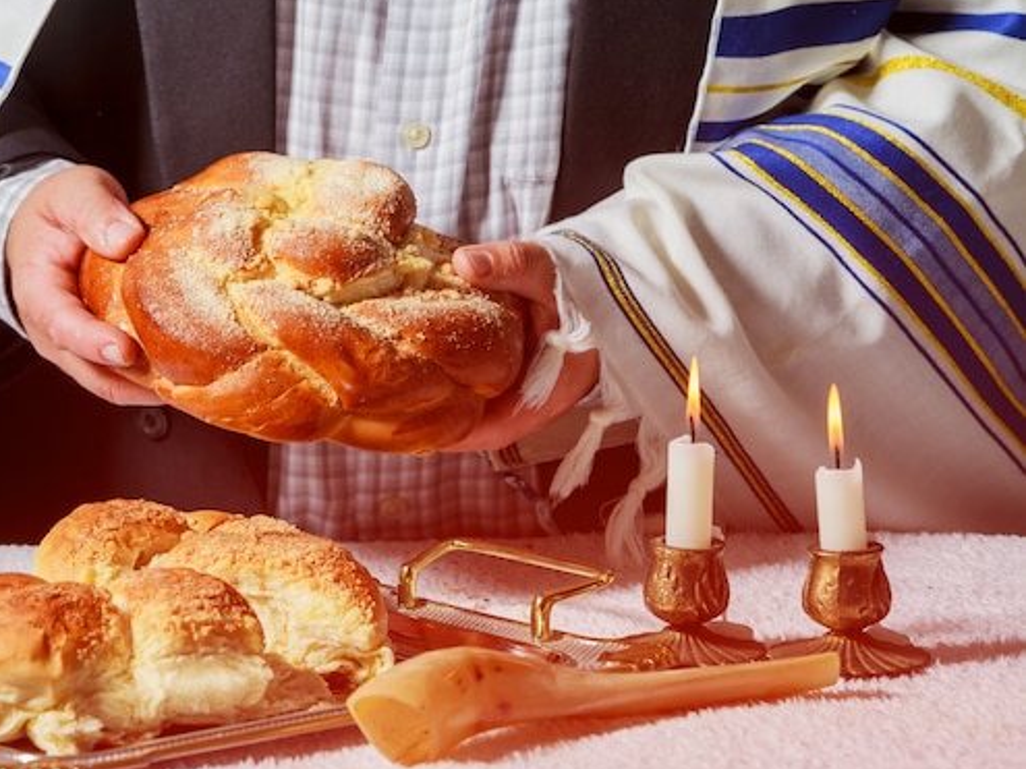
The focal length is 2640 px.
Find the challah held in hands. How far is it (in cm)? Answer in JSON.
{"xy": [309, 307], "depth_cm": 129.8}
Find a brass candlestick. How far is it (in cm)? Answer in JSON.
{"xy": [852, 614], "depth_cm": 127.3}
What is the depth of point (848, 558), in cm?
127.3
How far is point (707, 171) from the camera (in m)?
1.51
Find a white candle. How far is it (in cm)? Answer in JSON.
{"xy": [689, 481], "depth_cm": 127.3}
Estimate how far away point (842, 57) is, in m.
1.61
